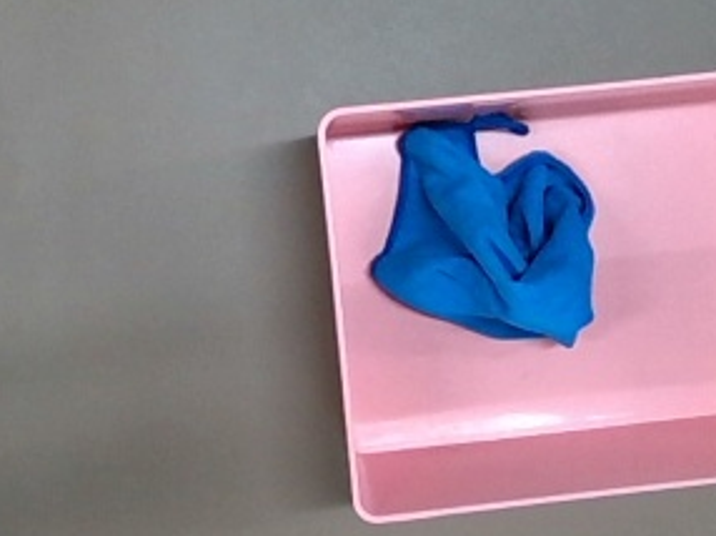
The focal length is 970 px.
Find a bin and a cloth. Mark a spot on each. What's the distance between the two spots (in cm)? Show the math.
Bin: at (604, 472), depth ≈ 60.2 cm
Cloth: at (491, 244), depth ≈ 58.6 cm
Gap across the image ≈ 16.0 cm
Depth gap = 60.2 - 58.6 = 1.6 cm
Distance = √(gap across the image² + depth gap²) = √(16.0² + 1.6²) = 16.1 cm
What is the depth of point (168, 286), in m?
0.649
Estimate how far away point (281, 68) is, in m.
0.636
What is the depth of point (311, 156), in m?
0.642
